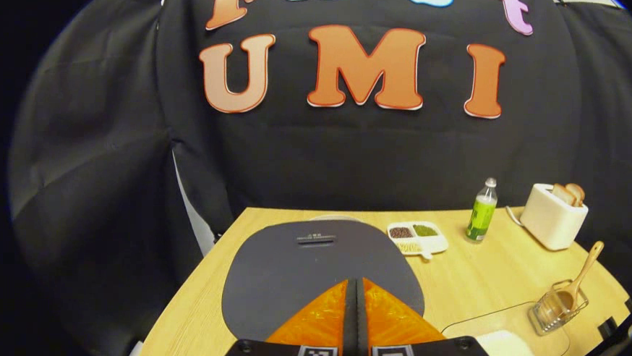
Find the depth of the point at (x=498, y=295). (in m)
About 0.313 m from the camera.
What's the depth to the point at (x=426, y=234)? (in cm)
58.7 cm from the camera.
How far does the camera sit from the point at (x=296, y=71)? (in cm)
67.6 cm.
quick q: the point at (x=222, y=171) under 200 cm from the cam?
yes
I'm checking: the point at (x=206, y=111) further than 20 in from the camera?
yes
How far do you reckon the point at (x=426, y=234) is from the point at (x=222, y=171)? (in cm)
Just about 86.6 cm.
